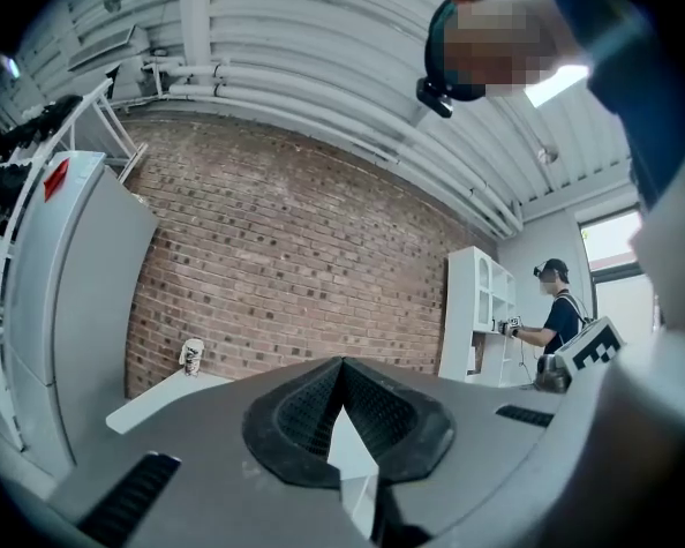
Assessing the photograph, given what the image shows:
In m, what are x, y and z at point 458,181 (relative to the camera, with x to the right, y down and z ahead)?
(1.071, -0.850, 1.333)

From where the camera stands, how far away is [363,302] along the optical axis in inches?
43.68

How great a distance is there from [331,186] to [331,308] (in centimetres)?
85.2

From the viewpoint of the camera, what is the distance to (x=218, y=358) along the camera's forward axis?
0.755 m

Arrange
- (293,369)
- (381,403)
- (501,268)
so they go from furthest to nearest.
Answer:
(501,268) > (293,369) > (381,403)

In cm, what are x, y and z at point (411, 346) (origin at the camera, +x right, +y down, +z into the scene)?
(50.8, 53.7, 118.9)

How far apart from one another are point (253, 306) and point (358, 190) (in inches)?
42.41

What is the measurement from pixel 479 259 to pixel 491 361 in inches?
42.00

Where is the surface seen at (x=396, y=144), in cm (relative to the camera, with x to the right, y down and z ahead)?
(41.6, -99.3, 113.2)

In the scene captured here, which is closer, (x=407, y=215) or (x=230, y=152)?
(x=230, y=152)

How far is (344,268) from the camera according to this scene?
1101 mm

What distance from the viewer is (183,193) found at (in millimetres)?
798

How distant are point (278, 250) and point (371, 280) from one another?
626 mm

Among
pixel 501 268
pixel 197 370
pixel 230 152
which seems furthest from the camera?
pixel 501 268

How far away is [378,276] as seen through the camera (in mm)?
1182

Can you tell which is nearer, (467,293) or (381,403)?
(381,403)

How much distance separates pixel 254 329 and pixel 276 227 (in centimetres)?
59.7

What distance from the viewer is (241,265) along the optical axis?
0.882 m

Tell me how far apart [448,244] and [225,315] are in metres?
1.869

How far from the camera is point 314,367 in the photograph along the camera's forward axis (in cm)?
9.5

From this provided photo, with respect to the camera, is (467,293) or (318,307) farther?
(467,293)

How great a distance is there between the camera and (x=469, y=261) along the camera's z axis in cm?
120.2

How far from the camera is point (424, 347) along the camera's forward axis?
1.235 meters
